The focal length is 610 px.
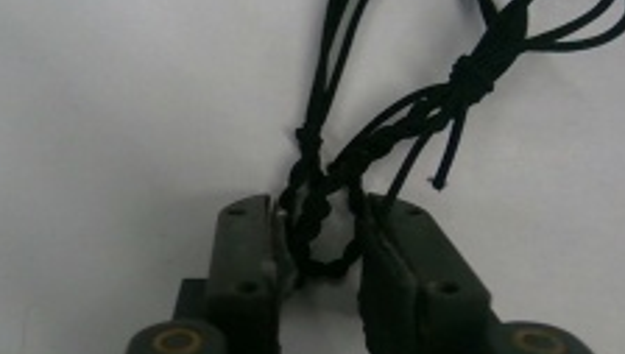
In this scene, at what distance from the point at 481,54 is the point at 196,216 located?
0.056 meters

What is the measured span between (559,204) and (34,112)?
97mm

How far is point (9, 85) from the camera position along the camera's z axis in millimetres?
107

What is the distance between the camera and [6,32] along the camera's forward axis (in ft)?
0.351

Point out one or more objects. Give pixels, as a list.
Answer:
- black cord [456,57]

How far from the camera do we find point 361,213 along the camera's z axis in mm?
103

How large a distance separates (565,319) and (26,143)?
104 mm

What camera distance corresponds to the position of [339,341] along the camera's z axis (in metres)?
0.113

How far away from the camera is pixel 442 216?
4.43 inches

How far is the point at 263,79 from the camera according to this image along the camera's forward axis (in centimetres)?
11.0

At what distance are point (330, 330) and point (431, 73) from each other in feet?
0.165

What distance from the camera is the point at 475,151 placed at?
112 millimetres

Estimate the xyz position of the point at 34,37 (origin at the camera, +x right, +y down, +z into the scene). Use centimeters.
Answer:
(-5.0, -2.5, 10.7)

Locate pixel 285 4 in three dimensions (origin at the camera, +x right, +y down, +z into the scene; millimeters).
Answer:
(-5, -31, 109)

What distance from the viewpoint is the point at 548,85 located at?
112 mm
